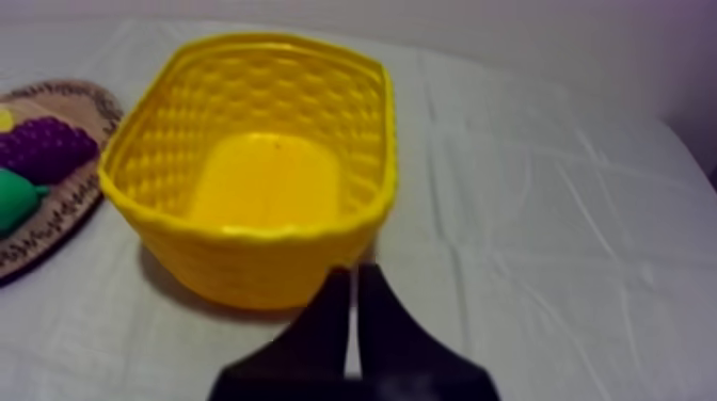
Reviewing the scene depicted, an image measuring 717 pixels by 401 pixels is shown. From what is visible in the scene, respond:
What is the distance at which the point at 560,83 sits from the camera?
0.65 m

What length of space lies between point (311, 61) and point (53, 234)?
0.27 m

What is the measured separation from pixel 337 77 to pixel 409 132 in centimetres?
12.5

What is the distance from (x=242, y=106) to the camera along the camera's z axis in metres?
0.38

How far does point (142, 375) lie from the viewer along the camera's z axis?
226 millimetres

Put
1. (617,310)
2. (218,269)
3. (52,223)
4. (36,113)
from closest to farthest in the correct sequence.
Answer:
1. (218,269)
2. (52,223)
3. (617,310)
4. (36,113)

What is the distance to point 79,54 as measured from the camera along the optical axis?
465mm

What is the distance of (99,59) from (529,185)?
0.58 meters

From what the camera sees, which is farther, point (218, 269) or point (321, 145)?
point (321, 145)

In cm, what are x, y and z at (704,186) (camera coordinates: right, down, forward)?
(57.8, -2.8, 54.5)

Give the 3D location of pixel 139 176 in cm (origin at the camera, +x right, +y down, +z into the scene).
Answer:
(-15.9, -1.8, 25.4)

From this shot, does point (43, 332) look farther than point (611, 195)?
No

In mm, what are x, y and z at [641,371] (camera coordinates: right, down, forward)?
(246, 154, 293)

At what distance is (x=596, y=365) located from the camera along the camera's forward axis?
295 mm

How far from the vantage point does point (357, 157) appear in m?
0.36

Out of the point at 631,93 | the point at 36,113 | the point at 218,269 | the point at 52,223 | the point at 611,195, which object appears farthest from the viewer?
the point at 631,93

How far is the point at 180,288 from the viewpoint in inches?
10.94

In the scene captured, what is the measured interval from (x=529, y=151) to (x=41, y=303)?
52.9 cm

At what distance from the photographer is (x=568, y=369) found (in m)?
0.29

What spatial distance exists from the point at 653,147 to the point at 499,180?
381 millimetres

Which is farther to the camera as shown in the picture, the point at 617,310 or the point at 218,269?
the point at 617,310

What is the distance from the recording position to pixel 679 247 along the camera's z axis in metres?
0.42

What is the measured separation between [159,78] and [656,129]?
78.9 cm
